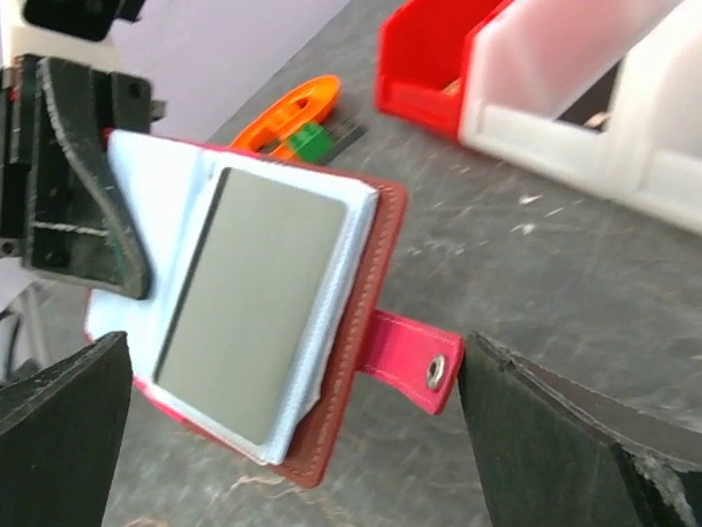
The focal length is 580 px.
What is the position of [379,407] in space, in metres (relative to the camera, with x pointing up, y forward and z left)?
(-0.079, 0.321, -0.015)

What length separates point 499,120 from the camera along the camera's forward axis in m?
0.36

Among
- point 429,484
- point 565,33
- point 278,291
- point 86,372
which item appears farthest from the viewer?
point 565,33

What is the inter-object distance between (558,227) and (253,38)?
620mm

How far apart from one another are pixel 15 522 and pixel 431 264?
0.31 m

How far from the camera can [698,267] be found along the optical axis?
280 mm

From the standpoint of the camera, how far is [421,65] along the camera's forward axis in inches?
18.97

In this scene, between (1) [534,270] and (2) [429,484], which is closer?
(2) [429,484]

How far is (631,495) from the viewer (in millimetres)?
75

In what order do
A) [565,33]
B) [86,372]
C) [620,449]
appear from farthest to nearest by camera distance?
[565,33] > [86,372] > [620,449]

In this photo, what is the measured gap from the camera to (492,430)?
125 mm

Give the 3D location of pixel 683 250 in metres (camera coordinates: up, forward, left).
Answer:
(0.006, 0.290, -0.157)

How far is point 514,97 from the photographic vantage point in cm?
38.5

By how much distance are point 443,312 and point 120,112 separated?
205mm

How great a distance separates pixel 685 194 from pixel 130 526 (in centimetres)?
36.3

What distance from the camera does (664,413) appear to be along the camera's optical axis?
0.24 meters

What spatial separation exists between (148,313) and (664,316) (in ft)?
0.74

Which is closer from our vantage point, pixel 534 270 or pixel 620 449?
pixel 620 449

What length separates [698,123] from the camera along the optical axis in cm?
28.7

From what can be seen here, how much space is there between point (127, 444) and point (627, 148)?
0.38m

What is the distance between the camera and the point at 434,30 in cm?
47.6

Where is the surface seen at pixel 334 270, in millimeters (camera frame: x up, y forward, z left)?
(-2, 184, 5)

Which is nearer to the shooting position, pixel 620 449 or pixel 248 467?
pixel 620 449
